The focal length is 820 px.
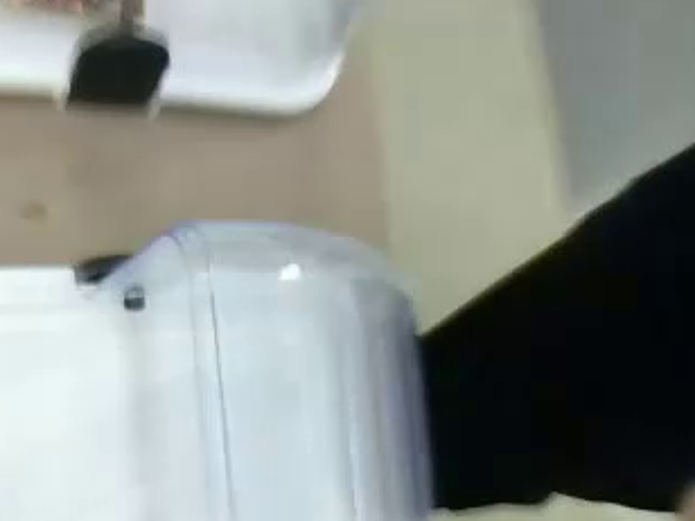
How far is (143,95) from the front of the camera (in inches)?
18.40

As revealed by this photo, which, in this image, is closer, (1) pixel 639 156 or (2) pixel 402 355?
(2) pixel 402 355

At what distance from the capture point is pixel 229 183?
19.91 inches

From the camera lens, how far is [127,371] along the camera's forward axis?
442 mm

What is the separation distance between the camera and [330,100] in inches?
21.91

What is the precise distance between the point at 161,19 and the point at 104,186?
115mm

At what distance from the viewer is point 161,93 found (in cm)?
47.1

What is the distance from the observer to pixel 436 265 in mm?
1692

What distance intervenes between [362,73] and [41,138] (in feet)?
0.77

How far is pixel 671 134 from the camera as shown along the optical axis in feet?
7.26

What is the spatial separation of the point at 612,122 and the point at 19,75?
1.91 metres

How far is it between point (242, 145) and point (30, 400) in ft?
0.69

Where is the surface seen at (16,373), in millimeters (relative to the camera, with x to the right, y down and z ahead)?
(-176, 60, 408)

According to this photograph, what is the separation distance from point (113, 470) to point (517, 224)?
1.51 meters

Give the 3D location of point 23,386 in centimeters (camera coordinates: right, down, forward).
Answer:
(-17.2, 6.7, 40.9)

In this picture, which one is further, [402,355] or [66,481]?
[66,481]

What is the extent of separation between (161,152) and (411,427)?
9.56 inches

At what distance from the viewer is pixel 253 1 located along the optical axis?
53.3 cm

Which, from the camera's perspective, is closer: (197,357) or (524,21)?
(197,357)

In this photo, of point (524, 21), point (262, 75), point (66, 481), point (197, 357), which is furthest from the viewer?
point (524, 21)

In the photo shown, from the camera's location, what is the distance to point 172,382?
454 millimetres

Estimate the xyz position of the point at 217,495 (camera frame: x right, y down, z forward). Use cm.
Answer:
(-7.3, 13.5, 45.1)

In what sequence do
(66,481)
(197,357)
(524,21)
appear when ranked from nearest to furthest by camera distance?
(66,481)
(197,357)
(524,21)
